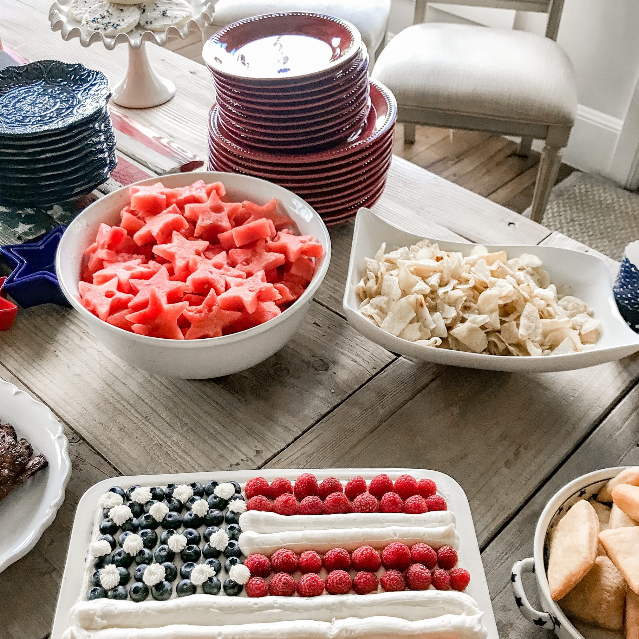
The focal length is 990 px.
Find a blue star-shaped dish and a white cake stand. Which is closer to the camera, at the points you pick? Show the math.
Blue star-shaped dish: at (34, 271), depth ≈ 122.7 cm
White cake stand: at (137, 61), depth ≈ 150.2 cm
Compare the depths: 122.7 < 150.2
Answer: blue star-shaped dish
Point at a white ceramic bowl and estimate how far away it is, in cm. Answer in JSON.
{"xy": [196, 350], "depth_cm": 102.8}
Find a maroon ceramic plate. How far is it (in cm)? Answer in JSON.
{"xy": [281, 47], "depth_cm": 129.6}
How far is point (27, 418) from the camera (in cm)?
105.5
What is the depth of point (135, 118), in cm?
151.4
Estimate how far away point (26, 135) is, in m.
1.213
